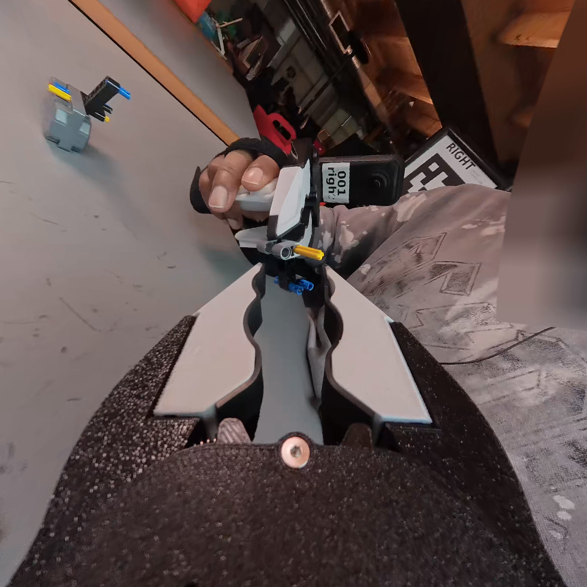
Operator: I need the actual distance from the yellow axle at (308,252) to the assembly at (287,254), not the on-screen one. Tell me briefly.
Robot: Approximately 1.3cm.
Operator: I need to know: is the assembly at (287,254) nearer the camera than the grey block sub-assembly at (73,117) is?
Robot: yes
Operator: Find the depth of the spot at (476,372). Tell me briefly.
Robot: Roughly 21.0cm from the viewpoint.
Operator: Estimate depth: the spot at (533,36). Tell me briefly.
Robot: Somewhere near 258.8cm.
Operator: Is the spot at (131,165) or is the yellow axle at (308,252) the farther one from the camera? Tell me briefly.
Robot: The farther one is the spot at (131,165).
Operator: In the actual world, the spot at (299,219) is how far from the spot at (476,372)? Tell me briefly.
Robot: I get 19.8cm.
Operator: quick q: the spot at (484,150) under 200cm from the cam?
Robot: no
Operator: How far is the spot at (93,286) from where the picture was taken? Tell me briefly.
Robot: It's 16.5cm away.
